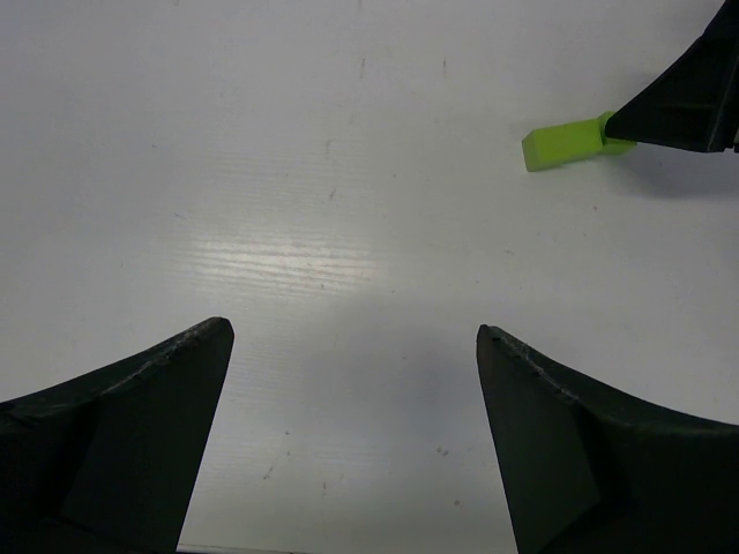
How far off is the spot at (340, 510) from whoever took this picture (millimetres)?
339 mm
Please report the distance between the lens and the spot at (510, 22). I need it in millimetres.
357 mm
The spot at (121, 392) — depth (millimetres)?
87 mm
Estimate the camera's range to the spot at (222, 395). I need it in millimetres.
339 mm
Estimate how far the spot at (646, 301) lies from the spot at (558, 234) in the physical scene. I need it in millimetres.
87 mm
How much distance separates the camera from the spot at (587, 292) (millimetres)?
352 mm
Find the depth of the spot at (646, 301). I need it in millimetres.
353 mm
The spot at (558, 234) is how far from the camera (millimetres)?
352 mm
